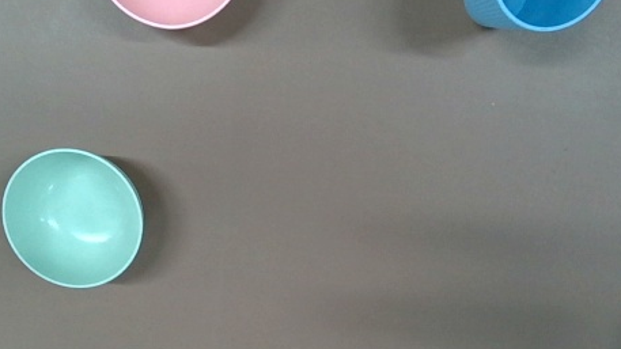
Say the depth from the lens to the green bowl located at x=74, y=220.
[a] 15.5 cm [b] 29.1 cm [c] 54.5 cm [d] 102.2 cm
[c]
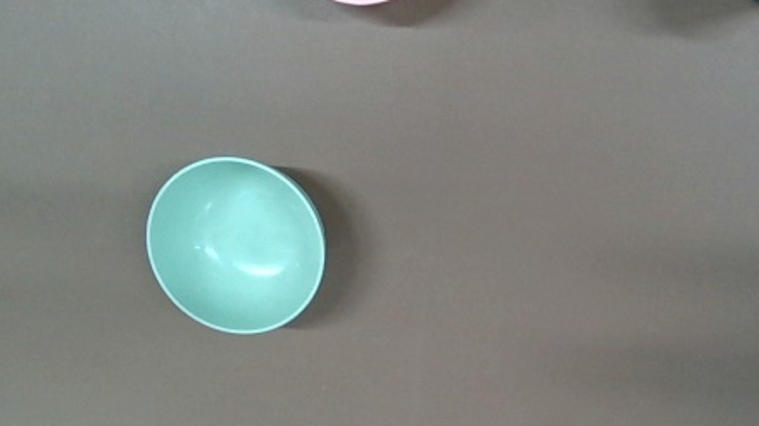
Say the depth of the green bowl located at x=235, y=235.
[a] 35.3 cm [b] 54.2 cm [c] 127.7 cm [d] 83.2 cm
[b]
